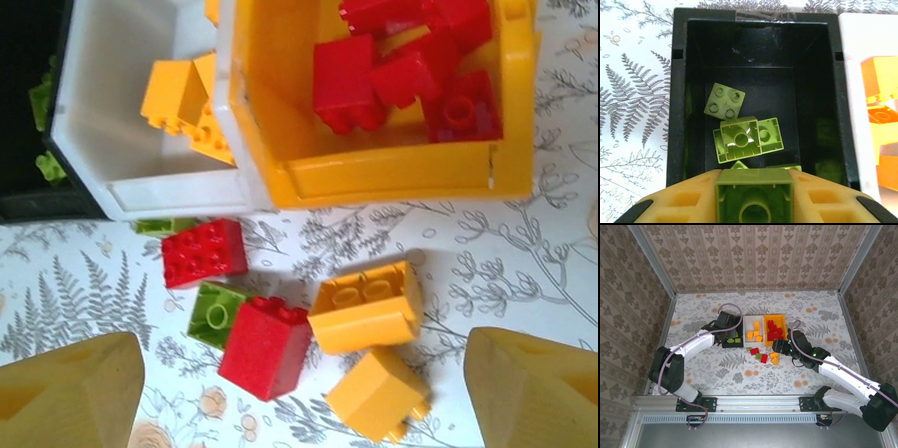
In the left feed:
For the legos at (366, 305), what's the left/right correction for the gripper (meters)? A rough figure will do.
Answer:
0.03 m to the right or so.
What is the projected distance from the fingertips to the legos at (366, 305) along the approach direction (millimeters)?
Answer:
Something like 82 mm.
